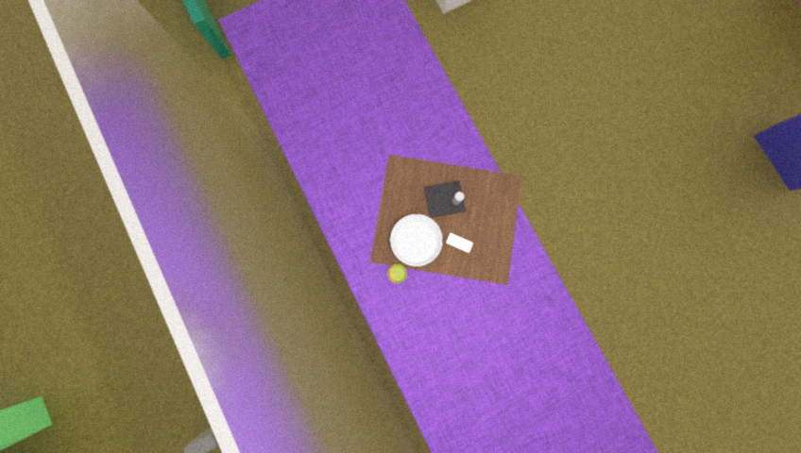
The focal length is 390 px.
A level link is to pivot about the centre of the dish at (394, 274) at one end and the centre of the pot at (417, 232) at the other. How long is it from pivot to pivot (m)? 0.105 m.
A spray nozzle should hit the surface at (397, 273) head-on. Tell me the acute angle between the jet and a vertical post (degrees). 0 degrees.
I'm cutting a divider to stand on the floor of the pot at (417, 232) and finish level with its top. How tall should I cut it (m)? 0.051 m.
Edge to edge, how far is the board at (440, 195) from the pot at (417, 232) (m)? 0.017 m.
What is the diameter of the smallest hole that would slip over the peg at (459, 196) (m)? 0.024 m.
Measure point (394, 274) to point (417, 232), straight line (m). 0.137 m.
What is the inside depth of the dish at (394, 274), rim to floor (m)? 0.007 m.
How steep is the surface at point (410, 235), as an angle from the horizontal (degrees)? 0 degrees.
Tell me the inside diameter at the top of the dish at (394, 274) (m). 0.052 m.
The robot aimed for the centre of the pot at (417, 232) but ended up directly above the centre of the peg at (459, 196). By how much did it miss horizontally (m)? 0.167 m.
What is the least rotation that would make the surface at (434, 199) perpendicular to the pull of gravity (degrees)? 0 degrees.
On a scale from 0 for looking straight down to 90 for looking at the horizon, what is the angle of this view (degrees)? 7 degrees.
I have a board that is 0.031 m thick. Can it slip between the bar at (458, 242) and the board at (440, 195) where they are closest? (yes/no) Yes.
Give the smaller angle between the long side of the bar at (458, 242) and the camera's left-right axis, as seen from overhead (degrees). 24 degrees.
